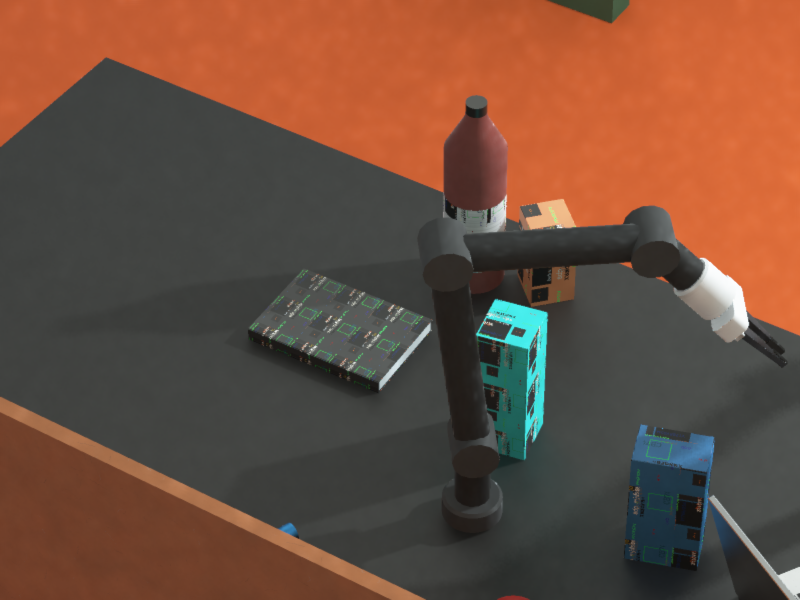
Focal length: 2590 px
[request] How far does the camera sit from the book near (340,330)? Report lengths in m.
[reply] The camera is separated from the book near (340,330) by 3.59 m.
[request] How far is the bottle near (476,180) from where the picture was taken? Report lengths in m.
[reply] Relative to the camera, the bottle near (476,180) sits at a depth of 3.53 m.
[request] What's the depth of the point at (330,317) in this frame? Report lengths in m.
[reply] From the lens, the point at (330,317) is about 3.61 m away.
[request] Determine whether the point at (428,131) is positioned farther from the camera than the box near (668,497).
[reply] Yep
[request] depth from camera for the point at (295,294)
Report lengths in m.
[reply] The distance from the camera to the point at (295,294) is 3.65 m.
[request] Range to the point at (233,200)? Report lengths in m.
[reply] The range from the camera to the point at (233,200) is 3.83 m.
